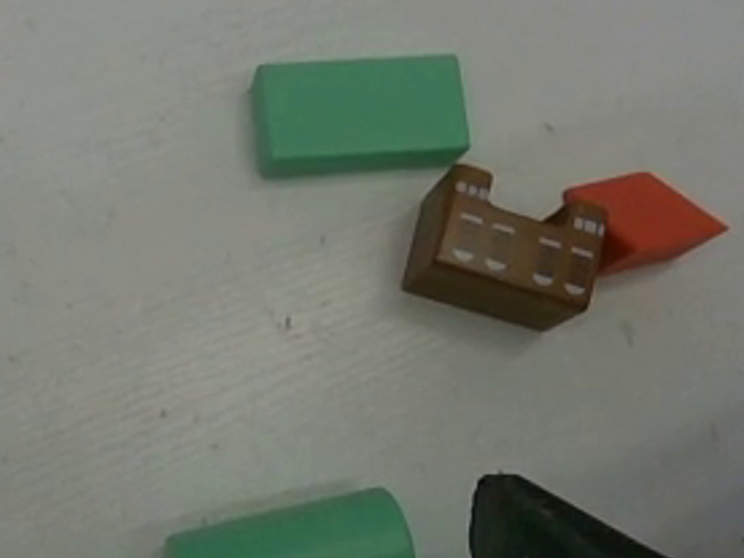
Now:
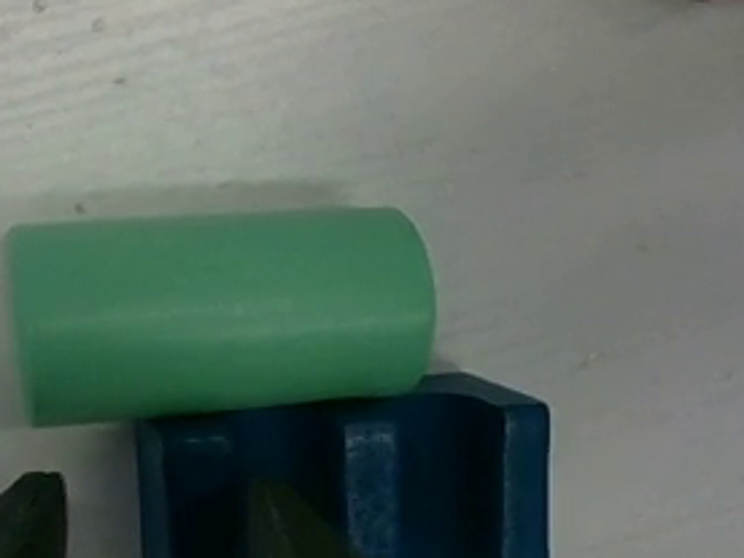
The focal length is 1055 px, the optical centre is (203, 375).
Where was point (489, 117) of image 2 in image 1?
[432, 423]
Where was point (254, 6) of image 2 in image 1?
[280, 391]
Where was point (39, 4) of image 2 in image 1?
[163, 414]
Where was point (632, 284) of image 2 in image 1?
hidden
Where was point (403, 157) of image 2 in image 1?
[385, 456]
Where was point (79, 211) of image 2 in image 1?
[203, 522]
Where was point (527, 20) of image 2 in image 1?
[441, 364]
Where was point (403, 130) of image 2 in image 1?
[382, 441]
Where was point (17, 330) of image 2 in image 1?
out of view
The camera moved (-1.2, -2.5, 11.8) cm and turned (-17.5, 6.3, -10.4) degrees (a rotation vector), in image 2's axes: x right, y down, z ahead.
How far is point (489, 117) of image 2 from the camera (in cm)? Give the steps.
Same point in image 1: (432, 423)
Lens distortion: small
Corrected for the turn = (432, 423) rotated by (17.5, -6.3, 10.4) degrees = (334, 129)
Disparity in x = 334 - 489 = -155 px
Pixels from centre = 334 - 203 = 131 px
Depth = (focal length × move right - pixels from centre × move ahead) / disparity = (1055 × (-1.2) - 131 × 11.8) / (-155) = (-1266 - 1545.8) / (-155) = -2811.8 / (-155) = 18.1 cm
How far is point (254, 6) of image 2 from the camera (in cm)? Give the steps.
Same point in image 1: (280, 391)
Lens distortion: small
Corrected for the turn = (280, 391) rotated by (17.5, -6.3, 10.4) degrees = (190, 65)
Disparity in x = 190 - 254 = -64 px
Pixels from centre = 190 - 203 = -13 px
Depth = (focal length × move right - pixels from centre × move ahead) / disparity = (1055 × (-1.2) - (-13) × 11.8) / (-64) = (-1266 - (-153.4)) / (-64) = -1112.6 / (-64) = 17.4 cm
